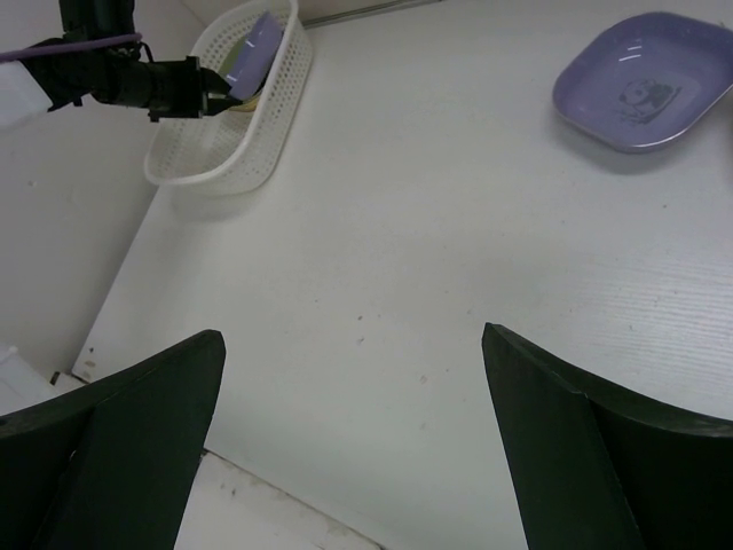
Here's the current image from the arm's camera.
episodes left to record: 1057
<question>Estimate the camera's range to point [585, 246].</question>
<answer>approx. 43 centimeters</answer>
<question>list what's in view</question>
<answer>white basket with items, purple dish, white table, gripper fingers, another robot arm</answer>
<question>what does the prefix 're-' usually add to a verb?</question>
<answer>It usually adds the meaning of doing something again, as in 'rewrite'.</answer>
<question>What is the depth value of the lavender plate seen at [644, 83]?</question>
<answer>approx. 46 centimeters</answer>
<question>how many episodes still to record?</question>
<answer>1057 episodes</answer>
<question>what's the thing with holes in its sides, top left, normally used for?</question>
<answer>holding or storing small items</answer>
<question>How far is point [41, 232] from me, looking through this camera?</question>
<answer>approx. 73 centimeters</answer>
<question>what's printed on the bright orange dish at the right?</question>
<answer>dish is purple, not orange; panda-like print</answer>
